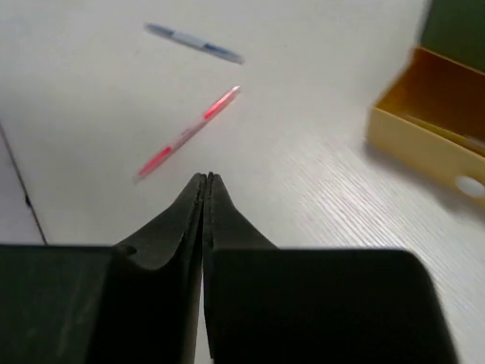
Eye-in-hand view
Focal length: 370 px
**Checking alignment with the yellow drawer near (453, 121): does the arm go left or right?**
right

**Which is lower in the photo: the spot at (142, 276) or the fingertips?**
the spot at (142, 276)

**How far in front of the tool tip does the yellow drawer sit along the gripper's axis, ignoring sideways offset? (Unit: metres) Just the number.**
0.151

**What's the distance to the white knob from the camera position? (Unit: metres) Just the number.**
0.283

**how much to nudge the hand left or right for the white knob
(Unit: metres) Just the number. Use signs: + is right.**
0.195

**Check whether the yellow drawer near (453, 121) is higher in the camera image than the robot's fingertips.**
yes

